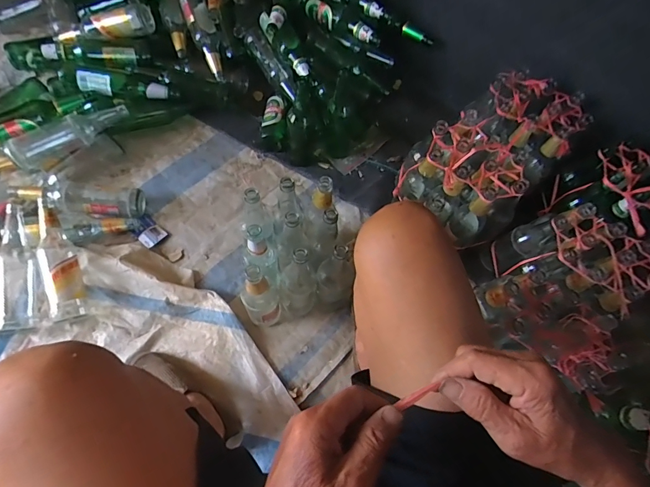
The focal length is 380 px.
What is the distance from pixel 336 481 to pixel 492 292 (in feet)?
1.751

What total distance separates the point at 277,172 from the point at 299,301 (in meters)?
0.416

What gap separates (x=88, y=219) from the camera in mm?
927

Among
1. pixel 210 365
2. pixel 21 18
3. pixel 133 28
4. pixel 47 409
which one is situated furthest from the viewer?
pixel 21 18

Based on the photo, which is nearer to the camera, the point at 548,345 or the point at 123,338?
the point at 548,345

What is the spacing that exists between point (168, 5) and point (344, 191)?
0.742 m

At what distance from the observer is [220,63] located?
1108 mm

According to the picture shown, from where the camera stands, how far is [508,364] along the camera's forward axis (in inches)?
11.47

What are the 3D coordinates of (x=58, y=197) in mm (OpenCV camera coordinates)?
(-603, -103, 899)

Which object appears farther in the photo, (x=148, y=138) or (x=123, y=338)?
(x=148, y=138)

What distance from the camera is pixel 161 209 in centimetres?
98.5

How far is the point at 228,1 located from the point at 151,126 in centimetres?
40.1

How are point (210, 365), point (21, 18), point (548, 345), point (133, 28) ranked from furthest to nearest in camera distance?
point (21, 18), point (133, 28), point (210, 365), point (548, 345)

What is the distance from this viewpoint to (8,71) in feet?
3.824

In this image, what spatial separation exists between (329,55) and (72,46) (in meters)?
0.674

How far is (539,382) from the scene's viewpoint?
277mm

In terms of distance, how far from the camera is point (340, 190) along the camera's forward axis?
104.5 cm

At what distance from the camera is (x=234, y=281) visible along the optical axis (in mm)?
907

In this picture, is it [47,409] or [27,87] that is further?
[27,87]

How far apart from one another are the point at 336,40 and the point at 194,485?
111.0 centimetres

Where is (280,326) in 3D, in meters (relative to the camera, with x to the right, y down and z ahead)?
(-0.100, 0.191, 0.876)

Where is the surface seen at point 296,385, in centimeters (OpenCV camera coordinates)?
(-6.0, 30.7, 81.7)

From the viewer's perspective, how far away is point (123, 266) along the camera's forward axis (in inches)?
33.80
